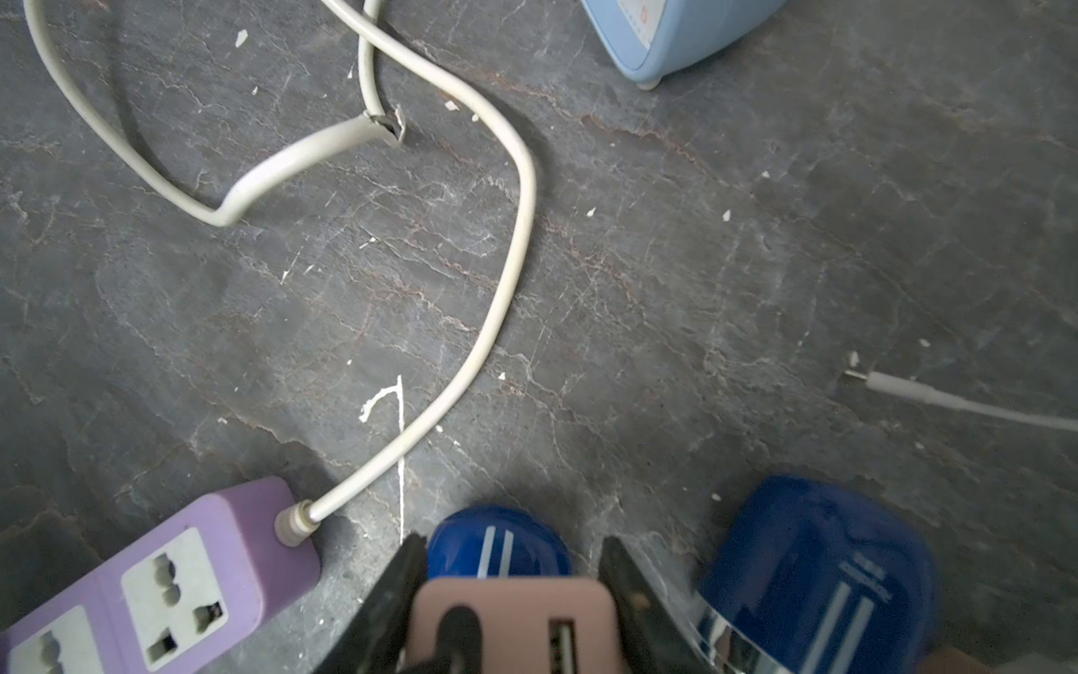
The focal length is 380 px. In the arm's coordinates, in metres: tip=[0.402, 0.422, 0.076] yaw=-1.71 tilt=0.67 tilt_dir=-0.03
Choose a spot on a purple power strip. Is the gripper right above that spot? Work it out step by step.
Purple power strip: at (264, 574)
Spot straight below the gripper: (533, 502)
Gap right in the picture: about -0.093 m
Gap up in the picture: about -0.019 m
Picture right, in the arm's axes = (cos(yaw), sin(yaw)) = (cos(-1.71), sin(-1.71)) = (-0.139, -0.990)
Picture up, in the arm's axes = (-sin(yaw), cos(yaw)) = (0.990, -0.139)
Move = gap right * picture right + gap up * picture up = -0.093 * (-0.139, -0.990) + (-0.019) * (0.990, -0.139) = (-0.006, 0.095) m
Goal = tip + move = (0.402, 0.422) + (-0.006, 0.095) = (0.396, 0.517) m
Length of the move = sqrt((-0.006)^2 + 0.095^2) = 0.095 m
Lined up (within 0.02 m)? 0.095 >= 0.02, so no
